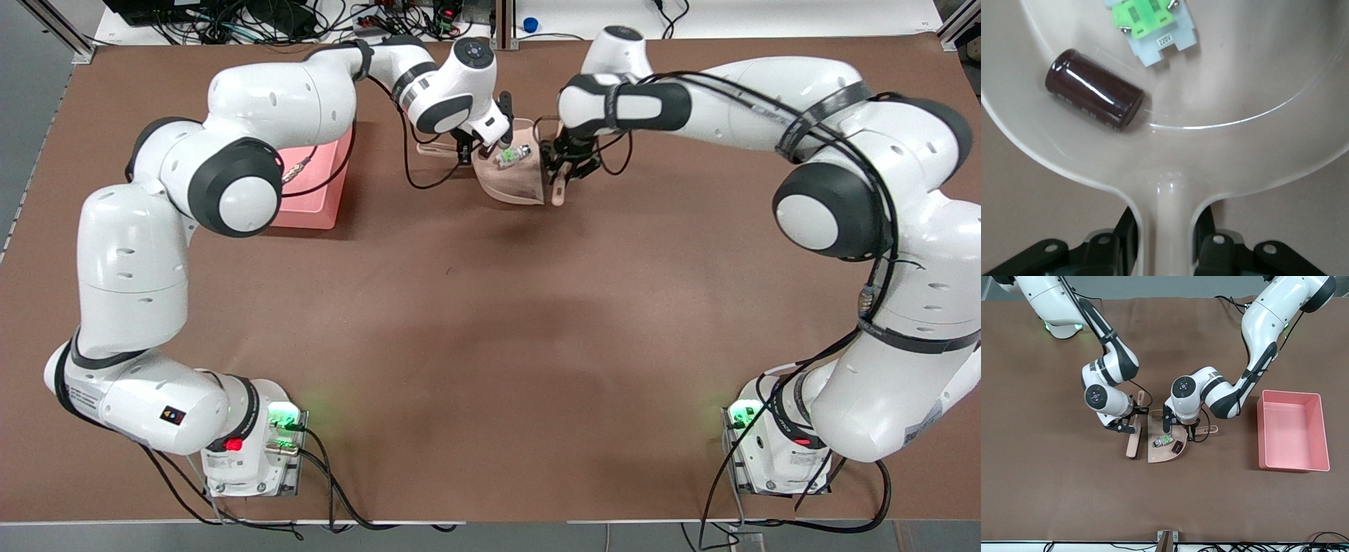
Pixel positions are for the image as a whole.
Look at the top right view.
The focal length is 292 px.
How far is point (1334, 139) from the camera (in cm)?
15.1
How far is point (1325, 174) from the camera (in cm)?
19.2
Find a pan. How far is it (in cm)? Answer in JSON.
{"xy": [1268, 70], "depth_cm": 18.9}
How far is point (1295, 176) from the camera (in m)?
0.15
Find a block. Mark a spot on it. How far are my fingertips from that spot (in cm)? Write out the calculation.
Where the fingertips would meet: at (1168, 228), depth: about 16.4 cm
Block: at (1094, 100), depth: about 17.7 cm
Forward = object depth - fingertip depth = 17.7 - 16.4 = 1.3 cm
Right of the fingertips: about -4.6 cm
Down from the fingertips: about -7.4 cm
Straight-line distance = sqrt(forward^2 + right^2 + down^2) = sqrt(1.3^2 + (-4.6)^2 + (-7.4)^2) = 8.8 cm
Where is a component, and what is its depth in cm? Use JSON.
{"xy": [1144, 10], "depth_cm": 17.1}
